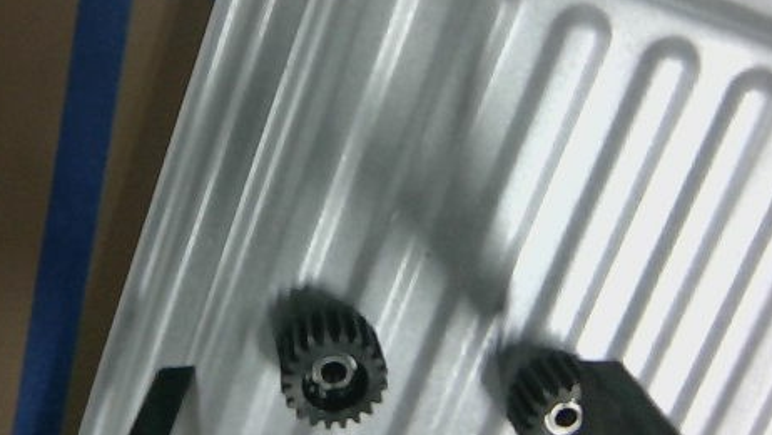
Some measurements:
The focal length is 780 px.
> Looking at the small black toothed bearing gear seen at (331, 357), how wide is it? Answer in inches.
0.8 inches
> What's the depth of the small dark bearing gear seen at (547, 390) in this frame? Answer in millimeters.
161 millimeters
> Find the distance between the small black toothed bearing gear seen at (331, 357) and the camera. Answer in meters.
0.157 meters
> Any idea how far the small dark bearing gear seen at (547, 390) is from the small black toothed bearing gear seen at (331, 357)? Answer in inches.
1.8 inches
